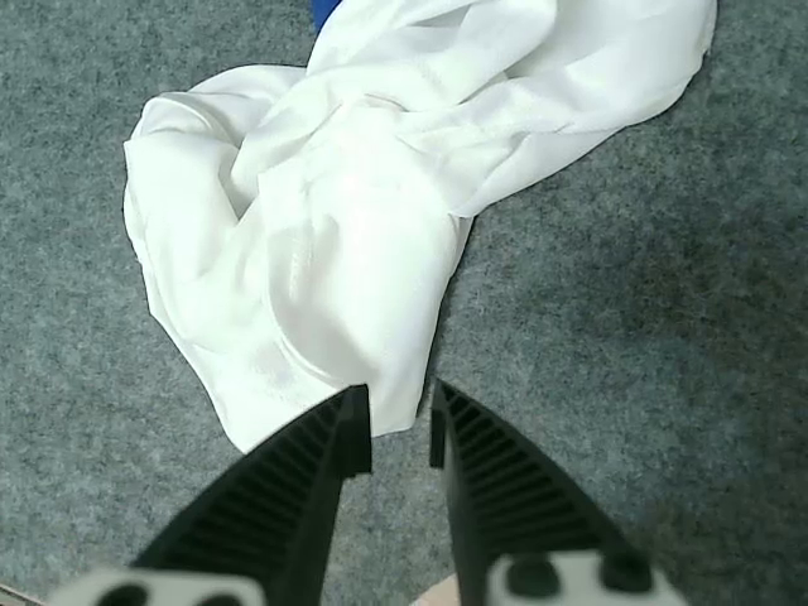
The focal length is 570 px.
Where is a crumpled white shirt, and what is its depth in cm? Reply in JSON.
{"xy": [342, 215], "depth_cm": 21.3}
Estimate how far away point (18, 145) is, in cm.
27.7
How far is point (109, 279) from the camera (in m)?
0.268
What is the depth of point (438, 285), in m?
0.222
